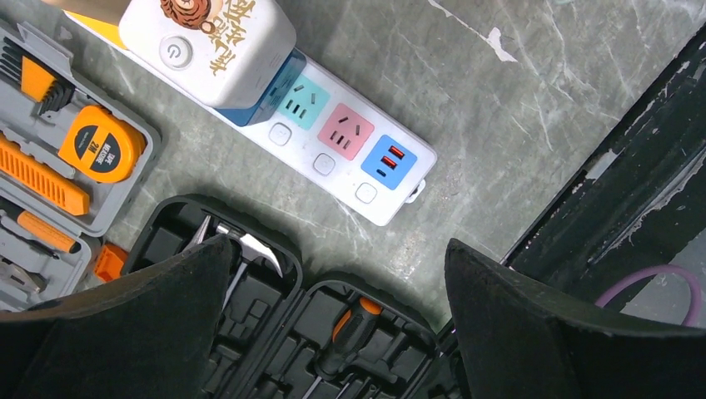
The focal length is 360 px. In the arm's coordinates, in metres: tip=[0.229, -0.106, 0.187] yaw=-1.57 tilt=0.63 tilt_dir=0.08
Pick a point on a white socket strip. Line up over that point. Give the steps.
White socket strip: at (292, 143)
Where the gripper would land: (355, 175)
Error right in the picture ≈ -0.051 m
Error up in the picture ≈ 0.025 m
Picture right, in the arm's axes = (cos(yaw), sin(yaw)) = (cos(-1.57), sin(-1.57)) = (0.001, -1.000)
Picture up, in the arm's axes = (-sin(yaw), cos(yaw)) = (1.000, 0.001)
Move = error right * picture right + error up * picture up = -0.051 * (0.001, -1.000) + 0.025 * (1.000, 0.001) = (0.025, 0.051) m
Goal = tip + move = (0.229, -0.106) + (0.025, 0.051) = (0.254, -0.055) m
Length of the move = sqrt(0.025^2 + 0.051^2) = 0.057 m
Lined up before the move (within 0.02 m)? 0.057 >= 0.02, so no
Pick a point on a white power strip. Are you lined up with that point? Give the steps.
White power strip: at (371, 176)
Where the gripper would land: (355, 175)
Error right in the picture ≈ 0.013 m
Error up in the picture ≈ 0.000 m
Picture right, in the arm's axes = (cos(yaw), sin(yaw)) = (cos(-1.57), sin(-1.57)) = (0.001, -1.000)
Picture up, in the arm's axes = (-sin(yaw), cos(yaw)) = (1.000, 0.001)
Move = error right * picture right + error up * picture up = 0.013 * (0.001, -1.000) + 0.000 * (1.000, 0.001) = (0.000, -0.013) m
Goal = tip + move = (0.229, -0.106) + (0.000, -0.013) = (0.229, -0.119) m
Length of the move = sqrt(0.000^2 + (-0.013)^2) = 0.013 m
Lined up (within 0.02 m)? 0.013 < 0.02, so yes
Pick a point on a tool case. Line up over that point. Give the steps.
Tool case: at (280, 316)
Where the gripper would land: (355, 175)
Error right in the picture ≈ -0.068 m
Error up in the picture ≈ -0.136 m
Picture right, in the arm's axes = (cos(yaw), sin(yaw)) = (cos(-1.57), sin(-1.57)) = (0.001, -1.000)
Picture up, in the arm's axes = (-sin(yaw), cos(yaw)) = (1.000, 0.001)
Move = error right * picture right + error up * picture up = -0.068 * (0.001, -1.000) + (-0.136) * (1.000, 0.001) = (-0.136, 0.068) m
Goal = tip + move = (0.229, -0.106) + (-0.136, 0.068) = (0.093, -0.038) m
Length of the move = sqrt((-0.136)^2 + 0.068^2) = 0.152 m
Lined up before the move (within 0.02 m)? 0.152 >= 0.02, so no
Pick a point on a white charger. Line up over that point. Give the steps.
White charger: at (216, 43)
Where the gripper would land: (355, 175)
Error right in the picture ≈ -0.057 m
Error up in the picture ≈ 0.081 m
Picture right, in the arm's axes = (cos(yaw), sin(yaw)) = (cos(-1.57), sin(-1.57)) = (0.001, -1.000)
Picture up, in the arm's axes = (-sin(yaw), cos(yaw)) = (1.000, 0.001)
Move = error right * picture right + error up * picture up = -0.057 * (0.001, -1.000) + 0.081 * (1.000, 0.001) = (0.081, 0.057) m
Goal = tip + move = (0.229, -0.106) + (0.081, 0.057) = (0.310, -0.049) m
Length of the move = sqrt(0.081^2 + 0.057^2) = 0.099 m
Lined up before the move (within 0.02 m)? 0.099 >= 0.02, so no
